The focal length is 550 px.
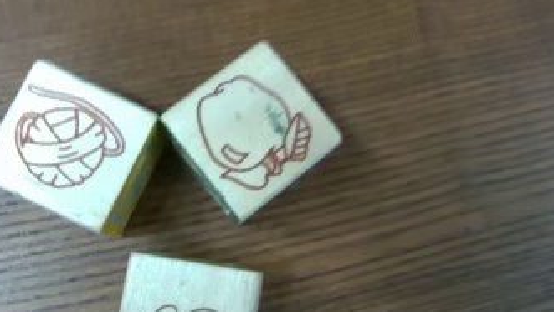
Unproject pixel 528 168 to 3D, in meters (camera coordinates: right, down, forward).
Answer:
(0.071, 0.004, 0.159)

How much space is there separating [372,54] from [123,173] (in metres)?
0.081

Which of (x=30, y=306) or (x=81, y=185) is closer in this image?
(x=81, y=185)

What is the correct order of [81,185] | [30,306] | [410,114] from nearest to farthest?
[81,185], [30,306], [410,114]

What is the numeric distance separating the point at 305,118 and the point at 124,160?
0.041m

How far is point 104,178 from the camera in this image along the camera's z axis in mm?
116

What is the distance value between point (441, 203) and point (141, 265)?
0.086m

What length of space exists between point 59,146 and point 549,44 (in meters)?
0.140

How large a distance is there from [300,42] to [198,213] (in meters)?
0.056

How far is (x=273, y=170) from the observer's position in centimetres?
12.0

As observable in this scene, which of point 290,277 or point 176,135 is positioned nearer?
point 176,135

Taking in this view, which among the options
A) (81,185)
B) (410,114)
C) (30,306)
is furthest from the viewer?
(410,114)

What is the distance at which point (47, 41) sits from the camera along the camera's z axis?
0.487 ft

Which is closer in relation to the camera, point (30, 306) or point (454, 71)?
point (30, 306)

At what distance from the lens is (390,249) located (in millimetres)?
150

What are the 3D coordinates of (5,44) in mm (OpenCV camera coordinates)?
(-75, -31, 147)

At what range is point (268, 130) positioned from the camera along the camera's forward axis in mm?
121

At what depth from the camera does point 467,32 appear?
0.163m

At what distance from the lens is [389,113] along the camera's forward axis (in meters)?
0.156

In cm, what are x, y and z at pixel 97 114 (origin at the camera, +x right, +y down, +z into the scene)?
(-3.9, -0.9, 11.7)

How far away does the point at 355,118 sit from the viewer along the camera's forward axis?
15.5 cm

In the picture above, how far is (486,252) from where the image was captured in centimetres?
15.3

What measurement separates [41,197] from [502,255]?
122 mm
